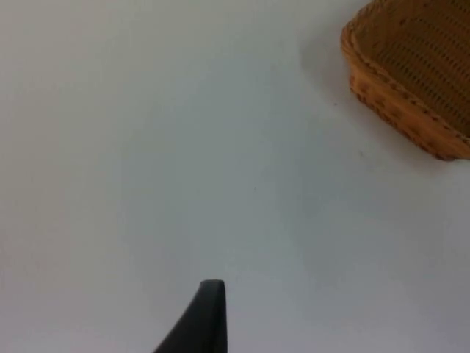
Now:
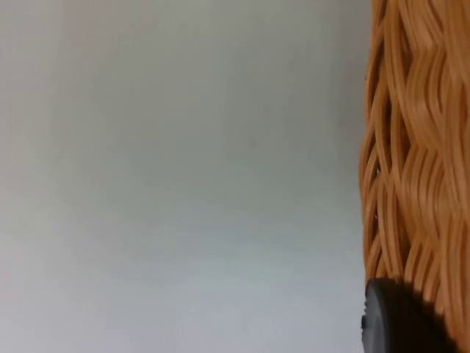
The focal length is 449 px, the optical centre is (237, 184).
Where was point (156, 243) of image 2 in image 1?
[208, 174]
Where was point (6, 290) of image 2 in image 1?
[107, 194]
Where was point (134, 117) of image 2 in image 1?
[196, 97]
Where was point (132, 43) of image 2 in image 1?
[197, 58]
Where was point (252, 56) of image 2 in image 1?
[272, 68]
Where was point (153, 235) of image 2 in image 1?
[206, 169]
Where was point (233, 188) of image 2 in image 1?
[261, 144]
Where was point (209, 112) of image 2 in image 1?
[245, 98]
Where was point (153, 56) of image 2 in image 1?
[210, 66]
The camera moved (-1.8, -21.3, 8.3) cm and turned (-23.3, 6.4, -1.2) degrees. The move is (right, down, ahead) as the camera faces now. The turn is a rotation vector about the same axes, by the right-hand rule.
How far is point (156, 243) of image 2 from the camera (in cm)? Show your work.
Match in image 1: (208, 174)
Lens distortion: small
Corrected for the turn = (208, 174) rotated by (23.3, -6.4, 1.2) degrees = (153, -24)
Shift in y = -24 - 243 = -267 px
Pixels from centre = -24 - 184 = -208 px
Depth = (focal length · move down - pixels from centre · move ahead) / shift = (449 · (-21.3) - (-208) · 8.3) / (-267) = (-9563.7 - (-1726.4)) / (-267) = -7837.3 / (-267) = 29.4 cm
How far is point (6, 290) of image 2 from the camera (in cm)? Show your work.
Match in image 1: (107, 194)
Lens distortion: small
Corrected for the turn = (107, 194) rotated by (23.3, -6.4, 1.2) degrees = (38, -5)
Shift in y = -5 - 290 = -295 px
Pixels from centre = -5 - 184 = -189 px
Depth = (focal length · move down - pixels from centre · move ahead) / shift = (449 · (-21.3) - (-189) · 8.3) / (-295) = (-9563.7 - (-1568.7)) / (-295) = -7995 / (-295) = 27.1 cm
